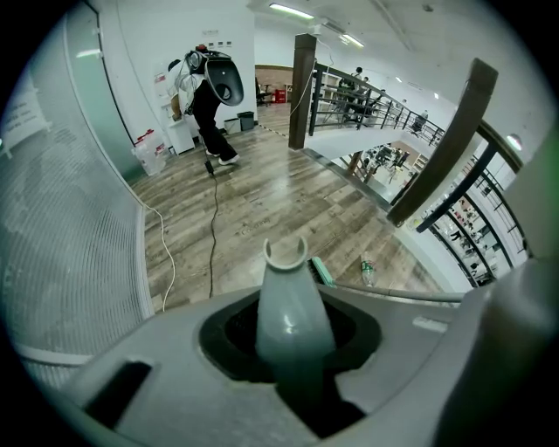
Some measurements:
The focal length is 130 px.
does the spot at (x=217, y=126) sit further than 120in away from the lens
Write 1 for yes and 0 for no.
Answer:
0
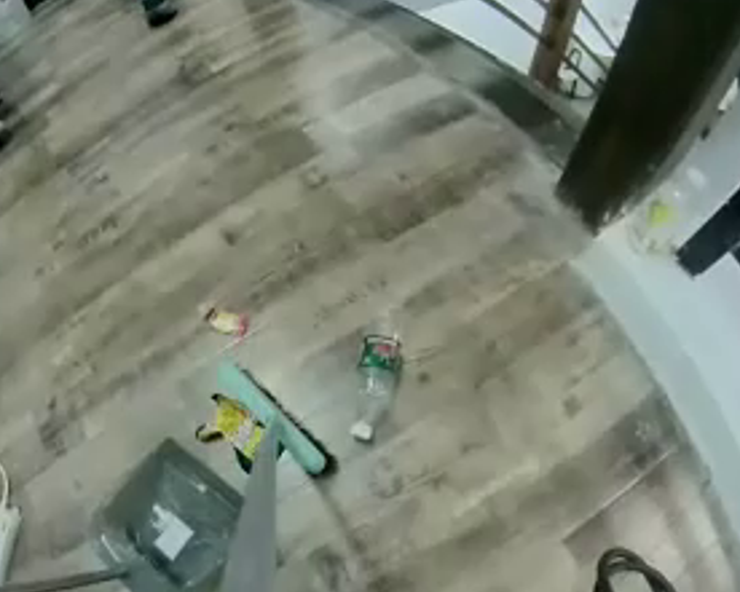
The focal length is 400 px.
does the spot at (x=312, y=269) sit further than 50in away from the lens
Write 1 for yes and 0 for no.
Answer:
0
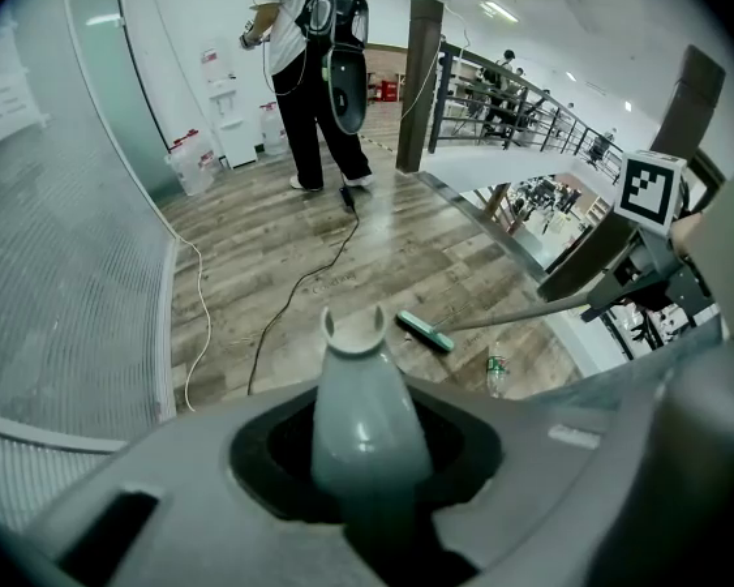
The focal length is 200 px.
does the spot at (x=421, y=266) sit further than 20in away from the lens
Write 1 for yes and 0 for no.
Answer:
1
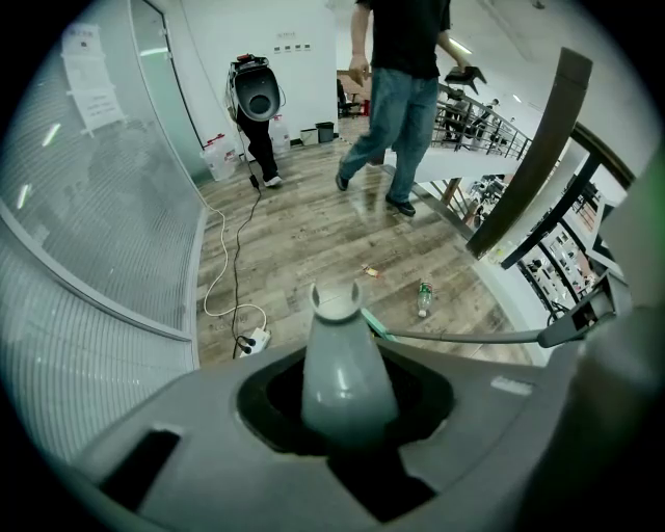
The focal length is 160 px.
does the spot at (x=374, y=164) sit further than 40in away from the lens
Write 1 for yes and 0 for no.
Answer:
1
